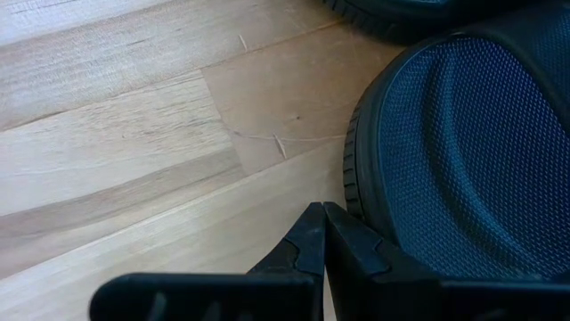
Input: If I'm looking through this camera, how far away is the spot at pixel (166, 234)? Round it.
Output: About 10 centimeters
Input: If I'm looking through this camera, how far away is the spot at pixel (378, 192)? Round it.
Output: About 10 centimeters
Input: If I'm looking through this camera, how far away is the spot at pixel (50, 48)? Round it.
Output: About 10 centimeters
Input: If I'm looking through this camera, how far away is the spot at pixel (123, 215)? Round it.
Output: About 10 centimeters
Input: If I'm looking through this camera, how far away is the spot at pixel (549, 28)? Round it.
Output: About 12 centimeters
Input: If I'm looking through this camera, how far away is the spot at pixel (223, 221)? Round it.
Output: About 11 centimeters
